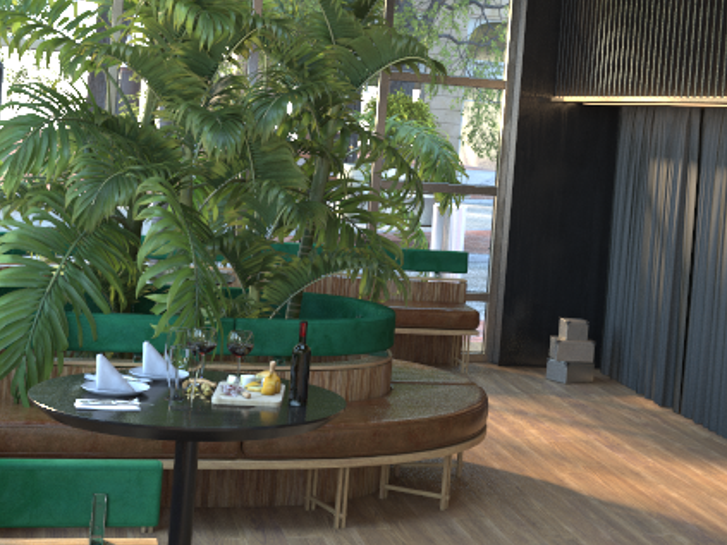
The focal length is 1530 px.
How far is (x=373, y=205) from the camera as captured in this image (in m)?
11.4

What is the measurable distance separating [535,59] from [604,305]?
196 centimetres

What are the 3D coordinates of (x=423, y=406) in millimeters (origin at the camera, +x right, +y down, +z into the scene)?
(287, 617, 7167)

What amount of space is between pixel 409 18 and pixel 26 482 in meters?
7.81

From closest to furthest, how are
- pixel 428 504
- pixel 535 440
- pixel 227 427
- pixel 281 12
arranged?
pixel 227 427, pixel 428 504, pixel 535 440, pixel 281 12

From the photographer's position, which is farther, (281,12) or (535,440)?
(281,12)

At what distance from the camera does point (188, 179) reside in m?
7.57

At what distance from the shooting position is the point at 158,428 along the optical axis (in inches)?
199

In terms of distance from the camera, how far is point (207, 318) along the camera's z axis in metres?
6.96

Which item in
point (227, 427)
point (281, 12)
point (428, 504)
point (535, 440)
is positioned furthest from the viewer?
point (281, 12)

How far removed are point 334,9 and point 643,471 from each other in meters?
2.97

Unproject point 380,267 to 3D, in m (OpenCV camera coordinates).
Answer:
(0.09, -0.03, 7.46)

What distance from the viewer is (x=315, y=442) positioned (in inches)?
261

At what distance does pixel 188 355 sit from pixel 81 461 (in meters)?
1.22

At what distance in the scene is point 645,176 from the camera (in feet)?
35.3

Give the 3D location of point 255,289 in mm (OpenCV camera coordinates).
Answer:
(-518, 77, 7615)

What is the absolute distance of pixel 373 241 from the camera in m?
8.41

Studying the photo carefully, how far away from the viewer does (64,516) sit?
13.4ft

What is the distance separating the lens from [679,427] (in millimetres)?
9527

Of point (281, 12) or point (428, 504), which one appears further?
point (281, 12)

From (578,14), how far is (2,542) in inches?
304

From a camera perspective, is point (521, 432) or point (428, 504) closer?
point (428, 504)

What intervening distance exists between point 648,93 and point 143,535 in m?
4.57
